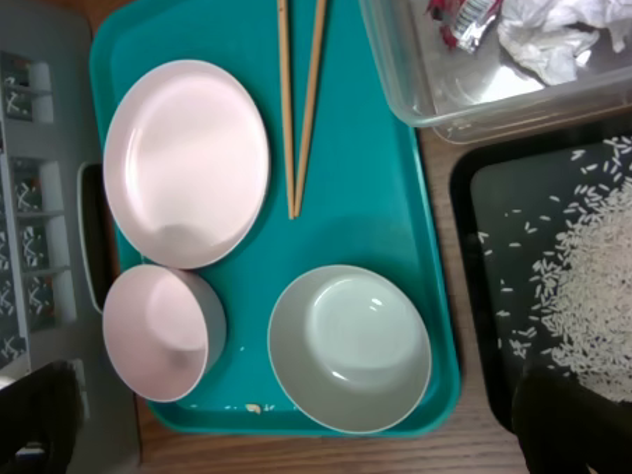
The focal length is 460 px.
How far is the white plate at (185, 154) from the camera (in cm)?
41.8
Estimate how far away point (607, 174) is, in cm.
28.6
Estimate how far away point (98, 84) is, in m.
0.461
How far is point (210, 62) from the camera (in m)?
0.413
